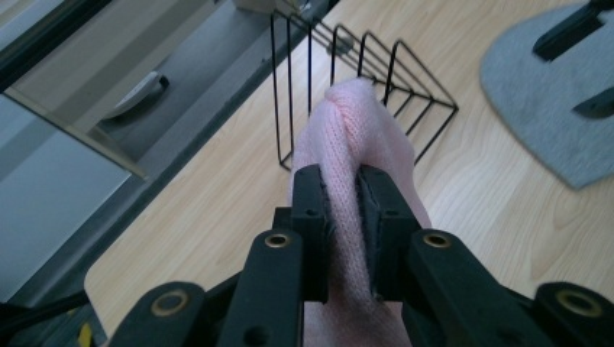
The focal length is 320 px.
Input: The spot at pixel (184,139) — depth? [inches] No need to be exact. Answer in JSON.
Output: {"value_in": 59}
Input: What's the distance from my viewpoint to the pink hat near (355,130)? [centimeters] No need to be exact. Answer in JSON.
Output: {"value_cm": 11}
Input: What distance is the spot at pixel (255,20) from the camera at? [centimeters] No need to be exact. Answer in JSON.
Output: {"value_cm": 184}
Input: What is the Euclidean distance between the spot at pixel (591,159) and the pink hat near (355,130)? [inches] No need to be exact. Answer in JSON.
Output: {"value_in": 13}
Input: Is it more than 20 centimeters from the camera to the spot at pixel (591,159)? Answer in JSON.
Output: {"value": true}
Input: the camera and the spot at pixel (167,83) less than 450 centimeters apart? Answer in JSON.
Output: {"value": true}
